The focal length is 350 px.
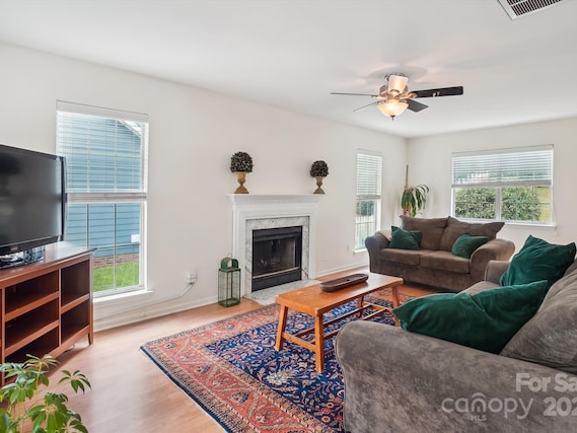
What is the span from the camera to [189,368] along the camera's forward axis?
8.26 ft

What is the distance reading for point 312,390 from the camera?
2.23 meters

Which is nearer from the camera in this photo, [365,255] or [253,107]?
[253,107]

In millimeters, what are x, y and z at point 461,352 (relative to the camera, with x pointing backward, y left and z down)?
(-1321, -669, 524)

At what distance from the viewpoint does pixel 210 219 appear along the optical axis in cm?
400

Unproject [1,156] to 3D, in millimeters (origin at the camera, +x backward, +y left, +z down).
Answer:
(-2187, 1776, -371)

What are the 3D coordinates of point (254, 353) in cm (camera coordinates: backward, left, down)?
(-275, 27, 108)

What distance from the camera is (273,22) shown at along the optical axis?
2.37 meters

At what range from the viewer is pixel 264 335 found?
3.10 metres

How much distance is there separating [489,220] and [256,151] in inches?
167

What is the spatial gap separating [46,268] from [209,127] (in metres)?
2.19

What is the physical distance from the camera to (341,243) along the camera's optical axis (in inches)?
224

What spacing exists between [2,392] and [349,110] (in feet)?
14.9

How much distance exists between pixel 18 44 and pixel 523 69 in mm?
4271

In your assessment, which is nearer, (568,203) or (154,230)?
(154,230)

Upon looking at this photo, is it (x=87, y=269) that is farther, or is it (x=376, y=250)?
(x=376, y=250)

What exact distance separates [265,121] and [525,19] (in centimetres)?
290

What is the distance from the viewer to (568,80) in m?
3.41

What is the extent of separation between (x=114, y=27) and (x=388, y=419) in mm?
2938

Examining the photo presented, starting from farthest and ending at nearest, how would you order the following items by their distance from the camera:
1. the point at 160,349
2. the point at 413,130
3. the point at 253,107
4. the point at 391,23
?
the point at 413,130, the point at 253,107, the point at 160,349, the point at 391,23

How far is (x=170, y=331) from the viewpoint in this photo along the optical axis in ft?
10.6

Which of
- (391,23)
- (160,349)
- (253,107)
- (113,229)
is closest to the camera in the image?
(391,23)

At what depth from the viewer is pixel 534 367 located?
1185mm
